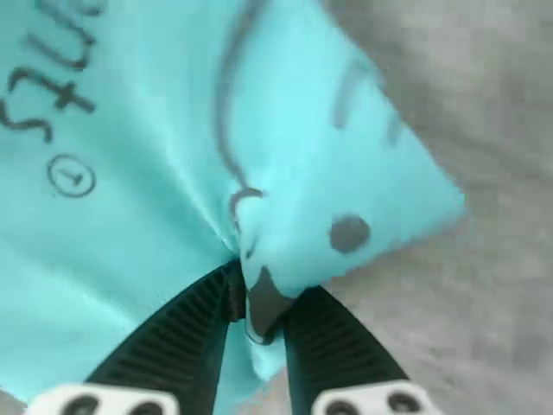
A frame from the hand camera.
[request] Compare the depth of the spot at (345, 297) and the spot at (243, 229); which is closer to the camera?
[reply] spot at (243, 229)
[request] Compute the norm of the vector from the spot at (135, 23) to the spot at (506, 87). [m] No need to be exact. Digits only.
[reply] 0.12
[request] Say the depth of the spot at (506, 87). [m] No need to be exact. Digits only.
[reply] 0.12
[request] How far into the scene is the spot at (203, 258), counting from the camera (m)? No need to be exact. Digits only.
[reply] 0.14
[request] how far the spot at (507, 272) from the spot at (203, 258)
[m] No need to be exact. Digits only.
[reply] 0.11
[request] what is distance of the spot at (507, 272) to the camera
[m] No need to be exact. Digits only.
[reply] 0.14
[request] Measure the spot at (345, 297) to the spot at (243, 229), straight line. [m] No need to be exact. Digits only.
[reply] 0.05
